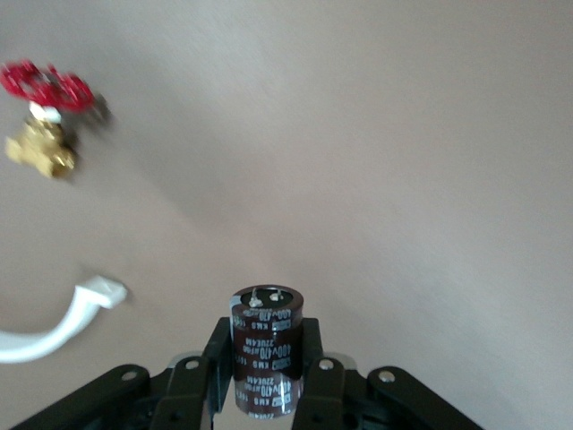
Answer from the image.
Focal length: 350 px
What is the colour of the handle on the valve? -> Red
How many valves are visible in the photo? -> There is one valve visible.
From this vantage point, how far off is the red-handled brass valve seen at (45,117) in cm? Just the number. -> 23.9
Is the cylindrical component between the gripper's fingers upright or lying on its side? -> It is upright in the image, with its terminals at the top.
Which sits in front relative to the camera, the electrolytic capacitor seen at (266,349) or the spot at (411,98)? -> electrolytic capacitor seen at (266,349)
